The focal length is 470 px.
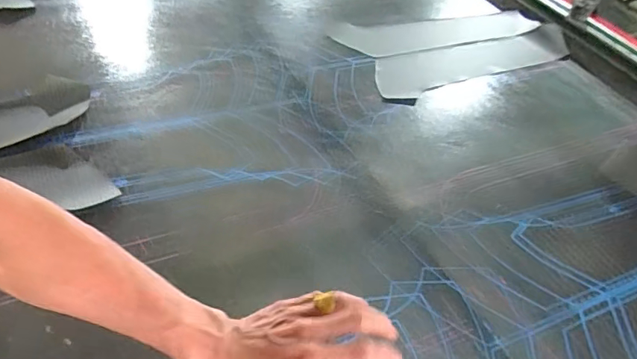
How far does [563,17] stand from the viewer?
928mm

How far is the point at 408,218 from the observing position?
56.1cm

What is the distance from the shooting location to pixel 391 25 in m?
0.86

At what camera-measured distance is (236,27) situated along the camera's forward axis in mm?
800

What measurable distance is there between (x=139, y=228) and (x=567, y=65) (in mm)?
750

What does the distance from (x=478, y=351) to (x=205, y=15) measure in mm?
675

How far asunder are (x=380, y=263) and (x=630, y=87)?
1.880ft

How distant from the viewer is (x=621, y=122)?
0.74 meters

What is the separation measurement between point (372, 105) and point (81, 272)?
0.48 m

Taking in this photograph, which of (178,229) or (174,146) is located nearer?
(178,229)

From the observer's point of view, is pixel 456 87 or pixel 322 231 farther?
pixel 456 87

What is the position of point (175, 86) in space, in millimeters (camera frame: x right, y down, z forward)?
(-209, -135, 668)

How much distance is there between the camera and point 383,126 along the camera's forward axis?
0.67 m

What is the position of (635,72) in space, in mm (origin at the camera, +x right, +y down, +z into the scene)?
(515, -173, 827)

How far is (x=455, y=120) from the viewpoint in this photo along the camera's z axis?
69.3 centimetres

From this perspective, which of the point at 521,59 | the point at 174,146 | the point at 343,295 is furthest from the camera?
the point at 521,59

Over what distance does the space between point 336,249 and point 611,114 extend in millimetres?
516

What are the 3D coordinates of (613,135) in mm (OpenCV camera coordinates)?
(420, -62, 717)

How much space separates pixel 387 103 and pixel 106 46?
3.678ft

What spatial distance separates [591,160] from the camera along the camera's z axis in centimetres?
67.5

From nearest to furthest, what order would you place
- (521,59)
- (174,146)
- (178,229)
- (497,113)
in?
(178,229) < (174,146) < (497,113) < (521,59)

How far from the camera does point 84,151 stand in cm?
55.4

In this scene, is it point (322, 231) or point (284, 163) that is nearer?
point (322, 231)
